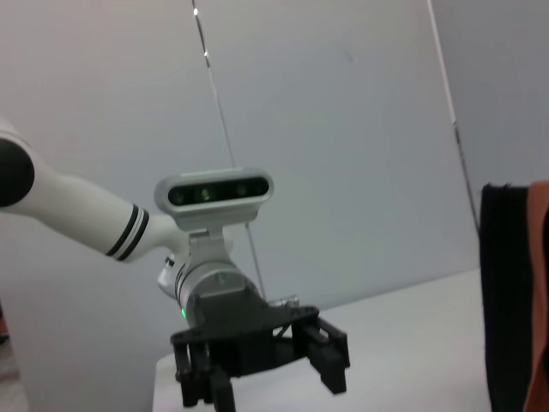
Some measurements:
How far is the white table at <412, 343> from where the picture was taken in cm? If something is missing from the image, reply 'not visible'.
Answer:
71.1 cm
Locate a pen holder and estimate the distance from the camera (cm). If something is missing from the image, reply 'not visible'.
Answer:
not visible
